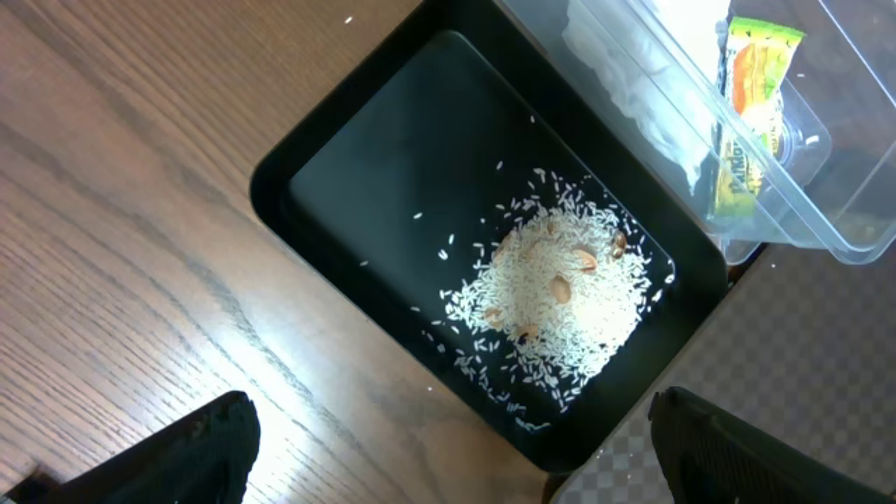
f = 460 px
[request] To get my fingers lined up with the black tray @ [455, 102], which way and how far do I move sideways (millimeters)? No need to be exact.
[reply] 3 millimeters to the right.
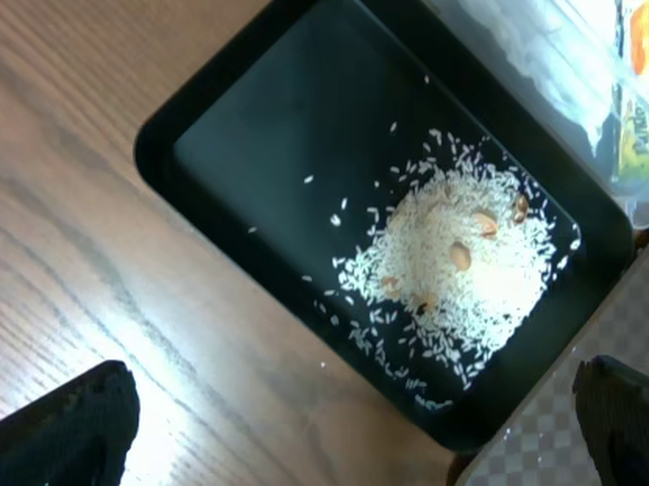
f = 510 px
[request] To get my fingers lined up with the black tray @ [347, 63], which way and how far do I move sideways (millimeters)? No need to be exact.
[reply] 4 millimeters to the left.
